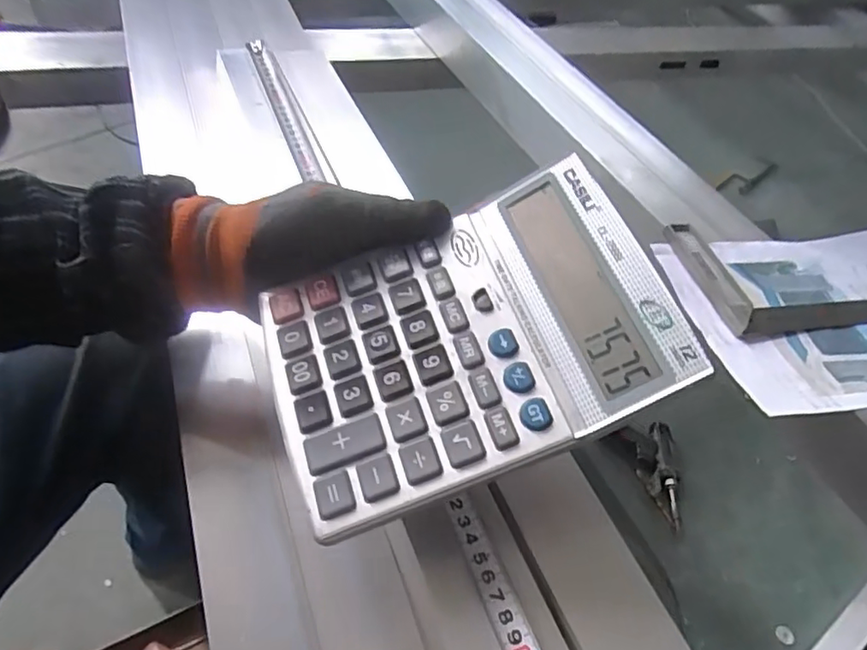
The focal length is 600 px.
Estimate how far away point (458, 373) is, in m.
0.285
